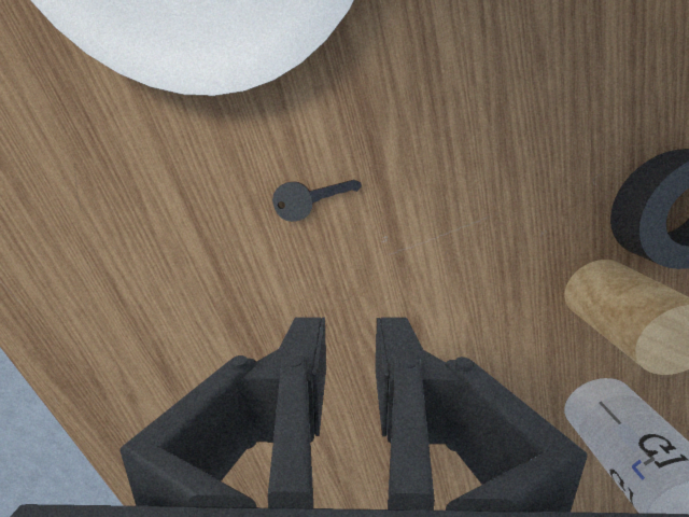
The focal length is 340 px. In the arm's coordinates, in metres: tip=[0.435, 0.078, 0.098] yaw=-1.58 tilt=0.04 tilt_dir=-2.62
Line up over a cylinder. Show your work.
Cylinder: pixel (633, 313)
Where the gripper would land: (348, 269)
Offset right in the picture ≈ 0.126 m
Offset up in the picture ≈ -0.004 m
Picture right, in the arm's axes = (cos(yaw), sin(yaw)) = (cos(-1.58), sin(-1.58)) = (-0.009, -1.000)
Picture up, in the arm's axes = (-sin(yaw), cos(yaw)) = (1.000, -0.009)
Move = offset right · picture right + offset up · picture up = 0.126 · (-0.009, -1.000) + (-0.004) · (1.000, -0.009) = (-0.005, -0.126) m
Goal = tip + move = (0.435, 0.078) + (-0.005, -0.126) = (0.430, -0.048) m
Length of the move = √((-0.005)² + (-0.126)²) = 0.126 m
Already lined up (within 0.02 m)? 0.126 ≥ 0.02, so no
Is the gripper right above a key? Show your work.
Key: pixel (305, 197)
Where the gripper would land: (348, 269)
Offset right in the picture ≈ -0.022 m
Offset up in the picture ≈ 0.042 m
Picture right, in the arm's axes = (cos(yaw), sin(yaw)) = (cos(-1.58), sin(-1.58)) = (-0.009, -1.000)
Picture up, in the arm's axes = (-sin(yaw), cos(yaw)) = (1.000, -0.009)
Move = offset right · picture right + offset up · picture up = -0.022 · (-0.009, -1.000) + 0.042 · (1.000, -0.009) = (0.042, 0.022) m
Goal = tip + move = (0.435, 0.078) + (0.042, 0.022) = (0.477, 0.100) m
Length of the move = √(0.042² + 0.022²) = 0.047 m
Lined up (within 0.02 m)? 0.047 ≥ 0.02, so no
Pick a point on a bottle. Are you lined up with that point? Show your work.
Bottle: pixel (633, 445)
Where the gripper would land: (348, 269)
Offset right in the picture ≈ 0.150 m
Offset up in the picture ≈ -0.083 m
Picture right, in the arm's axes = (cos(yaw), sin(yaw)) = (cos(-1.58), sin(-1.58)) = (-0.009, -1.000)
Picture up, in the arm's axes = (-sin(yaw), cos(yaw)) = (1.000, -0.009)
Move = offset right · picture right + offset up · picture up = 0.150 · (-0.009, -1.000) + (-0.083) · (1.000, -0.009) = (-0.084, -0.149) m
Goal = tip + move = (0.435, 0.078) + (-0.084, -0.149) = (0.351, -0.071) m
Length of the move = √((-0.084)² + (-0.149)²) = 0.171 m
Lined up (within 0.02 m)? 0.171 ≥ 0.02, so no
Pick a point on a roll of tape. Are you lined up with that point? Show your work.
Roll of tape: pixel (650, 209)
Where the gripper would land: (348, 269)
Offset right in the picture ≈ 0.141 m
Offset up in the picture ≈ 0.037 m
Picture right, in the arm's axes = (cos(yaw), sin(yaw)) = (cos(-1.58), sin(-1.58)) = (-0.009, -1.000)
Picture up, in the arm's axes = (-sin(yaw), cos(yaw)) = (1.000, -0.009)
Move = offset right · picture right + offset up · picture up = 0.141 · (-0.009, -1.000) + 0.037 · (1.000, -0.009) = (0.036, -0.141) m
Goal = tip + move = (0.435, 0.078) + (0.036, -0.141) = (0.471, -0.063) m
Length of the move = √(0.036² + (-0.141)²) = 0.146 m
Lined up (within 0.02 m)? 0.146 ≥ 0.02, so no
